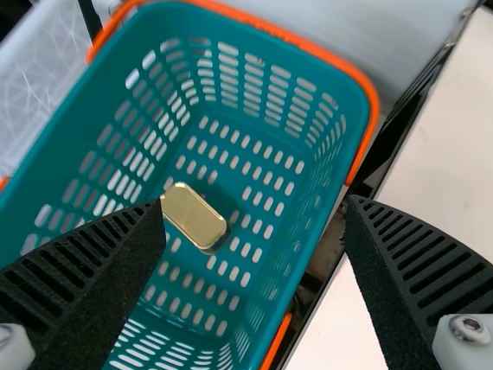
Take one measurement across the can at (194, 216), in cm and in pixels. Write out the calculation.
True size ≈ 5.1 cm
Edges: (180, 232), (207, 203)
Size in the image = √((207 - 180)² + (232 - 203)²) = 40 px
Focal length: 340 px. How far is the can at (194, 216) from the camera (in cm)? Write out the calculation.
Distance from the camera = focal length × true size / size in the image = 340 × 5.1 / 40 = 43.3 cm
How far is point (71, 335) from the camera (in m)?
0.078
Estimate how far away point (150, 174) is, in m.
0.465
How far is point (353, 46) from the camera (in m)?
0.503
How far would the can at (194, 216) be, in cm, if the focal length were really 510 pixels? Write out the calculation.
Distance from the camera = focal length × true size / size in the image = 510 × 5.1 / 40 = 65.0 cm
